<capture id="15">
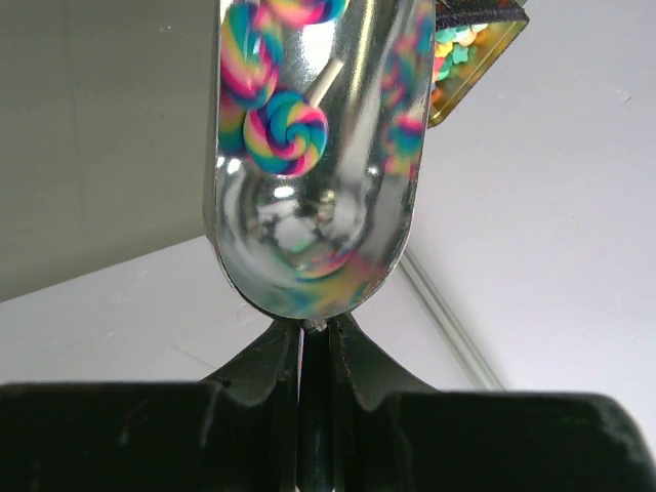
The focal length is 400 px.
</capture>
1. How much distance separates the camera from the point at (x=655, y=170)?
46.5 cm
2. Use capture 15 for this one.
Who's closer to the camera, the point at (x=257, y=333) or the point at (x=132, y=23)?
the point at (x=132, y=23)
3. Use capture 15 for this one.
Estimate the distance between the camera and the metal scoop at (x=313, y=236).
12.7 cm
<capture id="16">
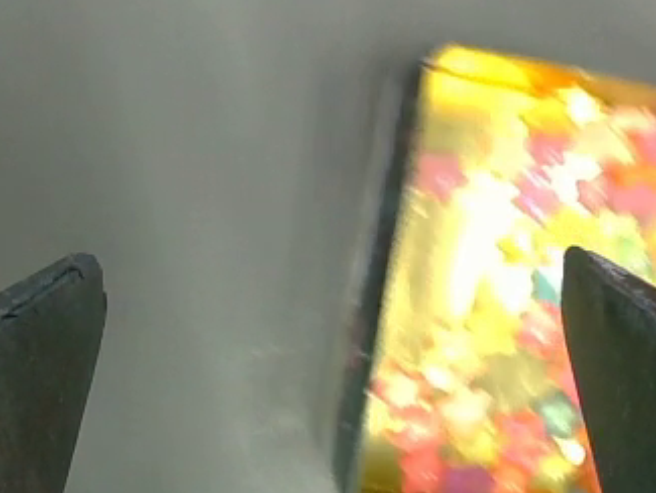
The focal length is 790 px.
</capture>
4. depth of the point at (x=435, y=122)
31.7 cm
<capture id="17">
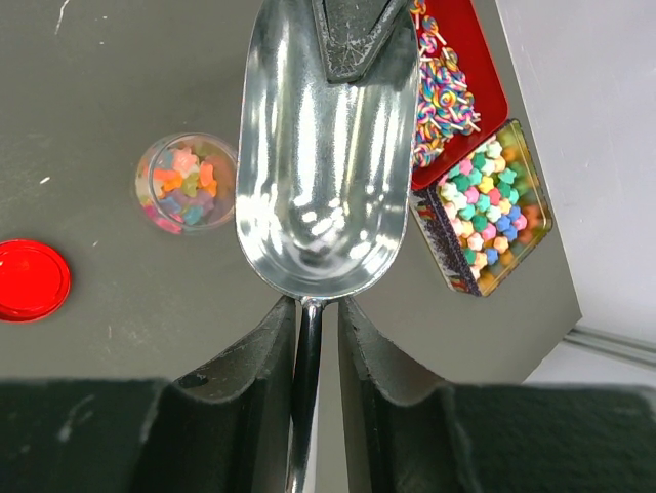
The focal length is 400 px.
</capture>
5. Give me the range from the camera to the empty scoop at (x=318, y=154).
14.0 cm
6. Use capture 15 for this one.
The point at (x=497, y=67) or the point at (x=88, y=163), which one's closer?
the point at (x=88, y=163)
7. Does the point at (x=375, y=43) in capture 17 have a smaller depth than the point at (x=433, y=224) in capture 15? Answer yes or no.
yes
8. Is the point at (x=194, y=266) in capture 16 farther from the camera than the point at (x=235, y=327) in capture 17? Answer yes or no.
no
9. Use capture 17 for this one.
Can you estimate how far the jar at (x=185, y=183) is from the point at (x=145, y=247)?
7.1 cm
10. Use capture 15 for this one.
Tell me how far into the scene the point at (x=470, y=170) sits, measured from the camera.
64.1 cm
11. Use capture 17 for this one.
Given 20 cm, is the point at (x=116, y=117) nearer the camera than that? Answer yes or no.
no
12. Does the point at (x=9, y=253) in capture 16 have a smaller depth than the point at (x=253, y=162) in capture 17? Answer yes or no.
no
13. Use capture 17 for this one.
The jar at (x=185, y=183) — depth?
34.4 cm
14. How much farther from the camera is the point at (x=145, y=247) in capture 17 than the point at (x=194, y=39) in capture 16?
5.5 cm
